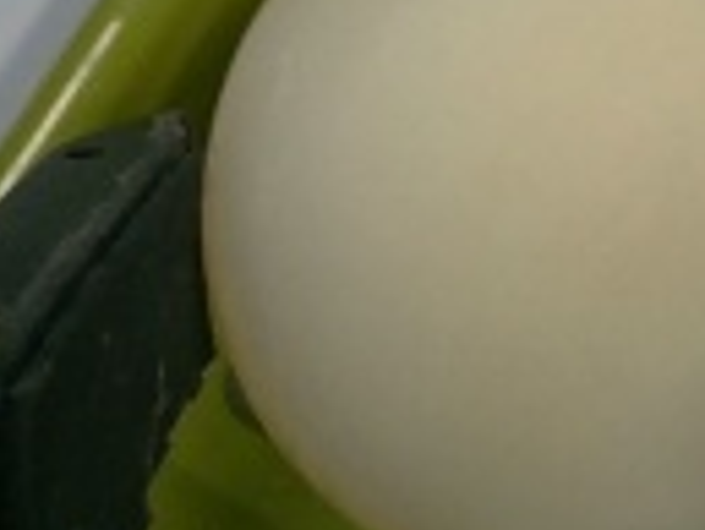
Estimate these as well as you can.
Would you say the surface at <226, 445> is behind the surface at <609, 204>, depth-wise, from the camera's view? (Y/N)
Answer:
Y
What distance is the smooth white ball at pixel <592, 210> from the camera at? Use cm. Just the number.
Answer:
7.3
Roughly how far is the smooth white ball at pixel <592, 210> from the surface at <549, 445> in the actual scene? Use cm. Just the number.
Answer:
1.5
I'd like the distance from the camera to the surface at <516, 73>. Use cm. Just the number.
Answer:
7.4
